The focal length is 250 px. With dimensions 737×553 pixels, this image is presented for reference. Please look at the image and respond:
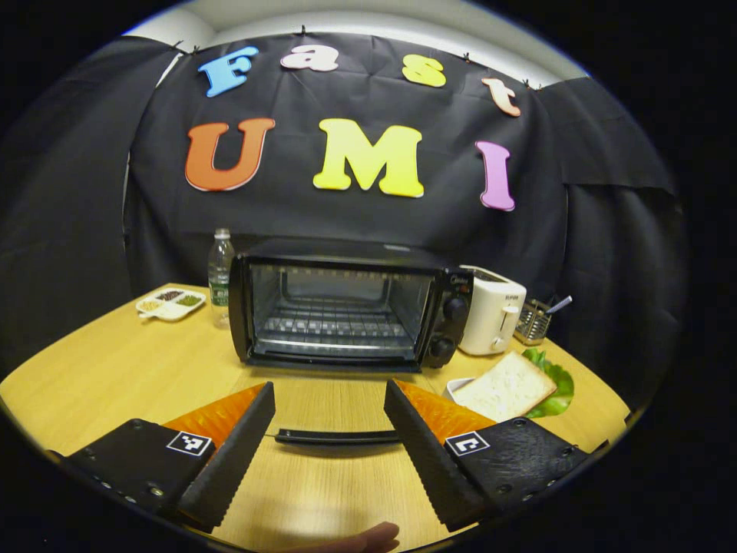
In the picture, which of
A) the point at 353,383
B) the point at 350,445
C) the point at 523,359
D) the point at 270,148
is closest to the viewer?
the point at 350,445

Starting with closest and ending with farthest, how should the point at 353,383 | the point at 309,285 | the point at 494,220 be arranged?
1. the point at 353,383
2. the point at 309,285
3. the point at 494,220

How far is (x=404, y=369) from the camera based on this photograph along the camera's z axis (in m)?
0.352

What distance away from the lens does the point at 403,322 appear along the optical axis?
0.429 metres

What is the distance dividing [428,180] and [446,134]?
245 mm

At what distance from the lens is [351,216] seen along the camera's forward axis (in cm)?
72.6

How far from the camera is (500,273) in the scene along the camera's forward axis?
2.846 ft

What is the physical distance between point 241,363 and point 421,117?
0.982m

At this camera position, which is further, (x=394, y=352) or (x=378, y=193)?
(x=378, y=193)

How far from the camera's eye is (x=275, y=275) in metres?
0.440

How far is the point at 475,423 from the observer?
3.42 inches

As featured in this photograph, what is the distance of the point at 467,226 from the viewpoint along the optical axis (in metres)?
0.786

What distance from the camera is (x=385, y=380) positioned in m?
0.352

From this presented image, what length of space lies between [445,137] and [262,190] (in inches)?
26.64

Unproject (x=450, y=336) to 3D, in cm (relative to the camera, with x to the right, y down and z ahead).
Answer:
(12.7, 10.1, 35.1)

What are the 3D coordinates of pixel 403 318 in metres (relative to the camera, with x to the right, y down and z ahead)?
(0.064, 0.084, 0.431)

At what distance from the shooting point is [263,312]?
0.371 metres

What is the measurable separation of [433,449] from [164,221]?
0.933 metres

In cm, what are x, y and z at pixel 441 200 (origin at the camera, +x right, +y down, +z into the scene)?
(24.7, -28.5, 75.6)

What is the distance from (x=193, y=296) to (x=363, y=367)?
0.466m

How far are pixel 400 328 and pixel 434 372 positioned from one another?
0.363 ft

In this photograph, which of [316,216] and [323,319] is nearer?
[323,319]
